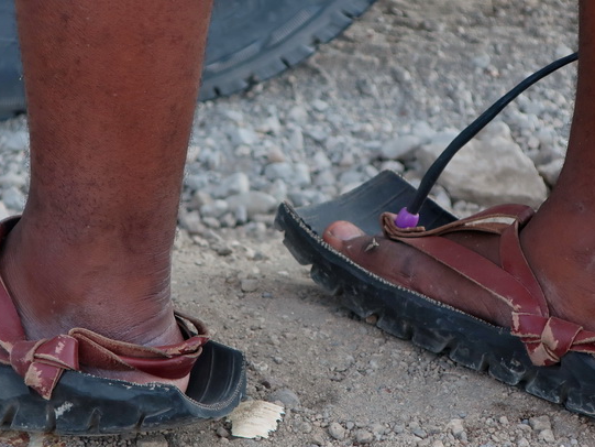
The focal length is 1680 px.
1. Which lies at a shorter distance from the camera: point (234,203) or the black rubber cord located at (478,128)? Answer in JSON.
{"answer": "black rubber cord located at (478,128)"}
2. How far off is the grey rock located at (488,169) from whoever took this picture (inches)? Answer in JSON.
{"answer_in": 52.9}
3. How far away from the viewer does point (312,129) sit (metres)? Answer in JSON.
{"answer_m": 1.426}
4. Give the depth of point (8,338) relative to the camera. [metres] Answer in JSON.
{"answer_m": 0.928}
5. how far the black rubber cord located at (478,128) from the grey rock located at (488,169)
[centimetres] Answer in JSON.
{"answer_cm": 29.3}
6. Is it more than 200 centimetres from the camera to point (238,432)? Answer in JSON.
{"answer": false}
